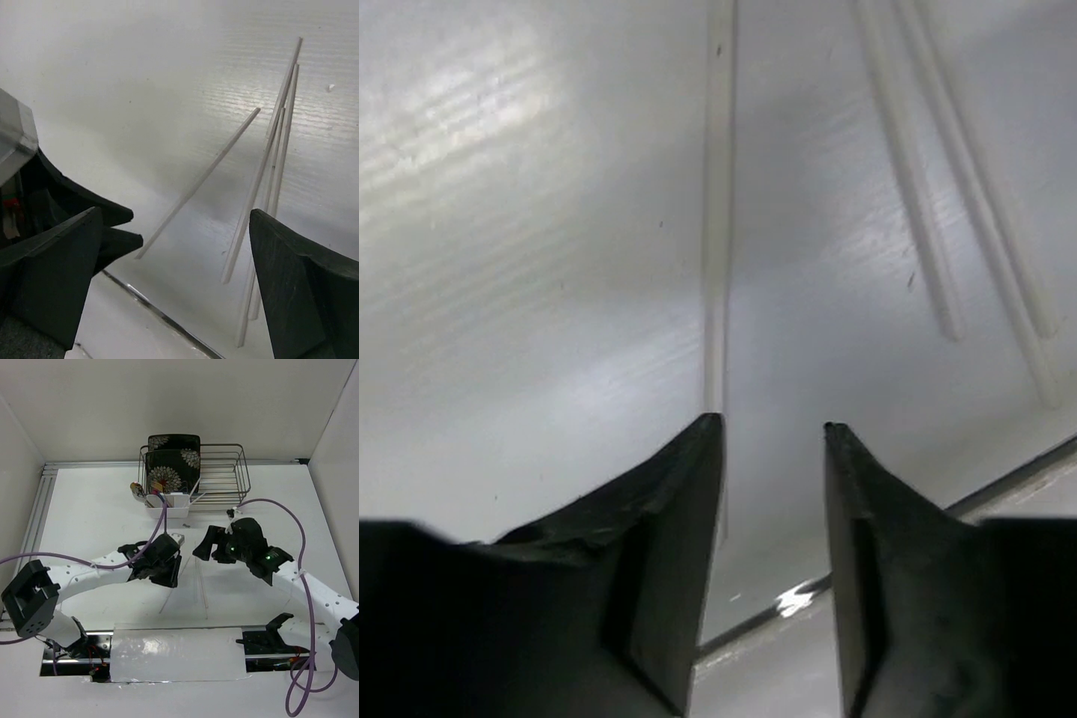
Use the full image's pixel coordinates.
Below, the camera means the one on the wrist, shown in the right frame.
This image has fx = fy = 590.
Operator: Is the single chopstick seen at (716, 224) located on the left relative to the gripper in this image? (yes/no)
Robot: Yes
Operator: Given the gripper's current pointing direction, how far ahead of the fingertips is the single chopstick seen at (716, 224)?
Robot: About 7 cm
